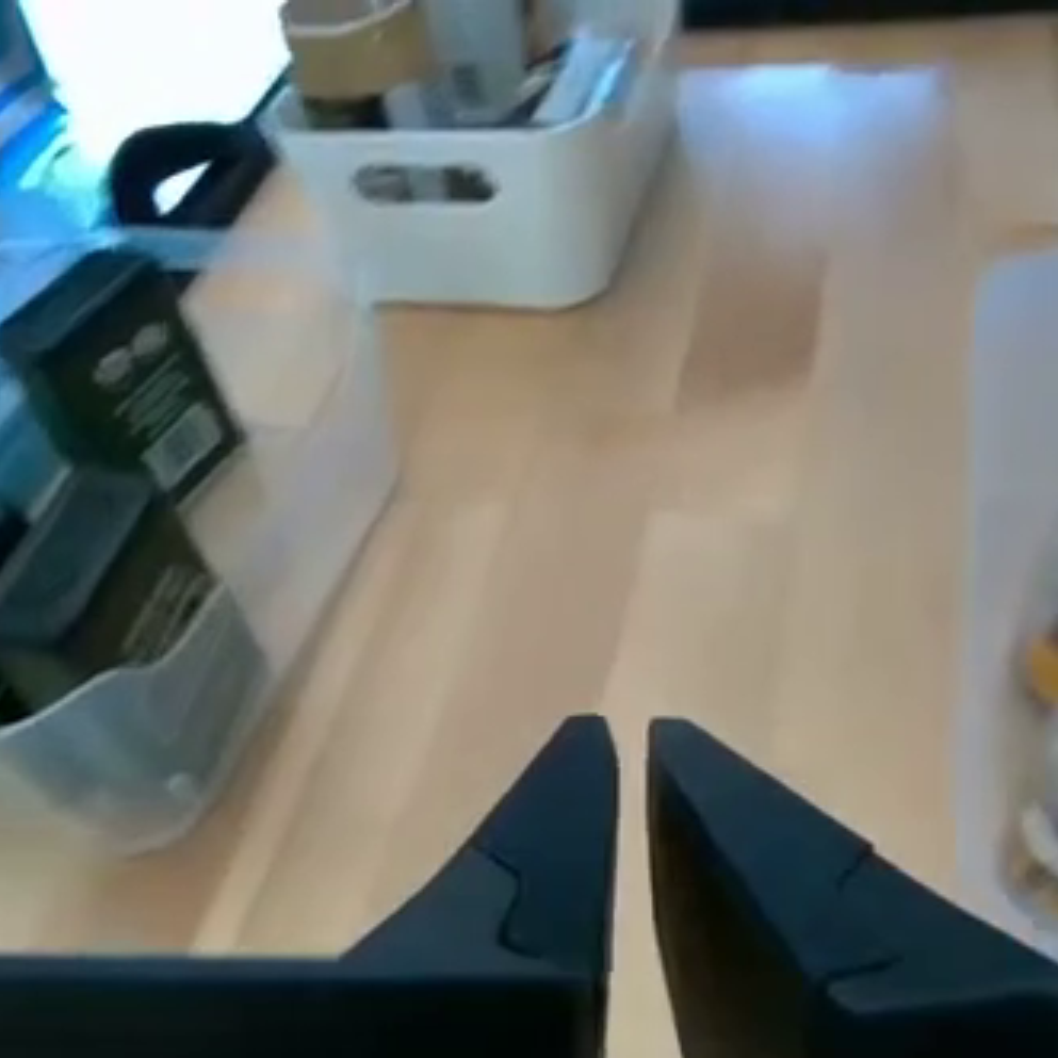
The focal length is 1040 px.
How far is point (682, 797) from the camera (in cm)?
8.5
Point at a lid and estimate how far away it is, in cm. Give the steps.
Pixel: (36, 602)
Edge pixels: (6, 644), (125, 473)
Size in pixels = √((125 − 6)² + (644 − 473)²) = 208 px
True size ≈ 5.4 cm
Depth = focal length × true size / size in pixels = 1040 × 5.4 / 208 = 27.0 cm
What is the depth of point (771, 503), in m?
0.343
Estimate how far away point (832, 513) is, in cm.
33.5
